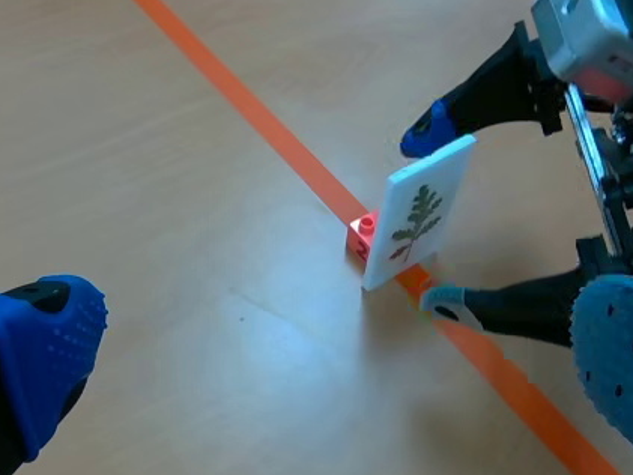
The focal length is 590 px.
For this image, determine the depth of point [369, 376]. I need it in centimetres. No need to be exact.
32
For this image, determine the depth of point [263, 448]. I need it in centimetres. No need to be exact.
29
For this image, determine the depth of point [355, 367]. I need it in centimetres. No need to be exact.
32
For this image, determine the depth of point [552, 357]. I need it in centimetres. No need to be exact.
33
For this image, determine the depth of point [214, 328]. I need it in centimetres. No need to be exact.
33
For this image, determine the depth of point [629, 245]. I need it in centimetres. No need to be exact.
23
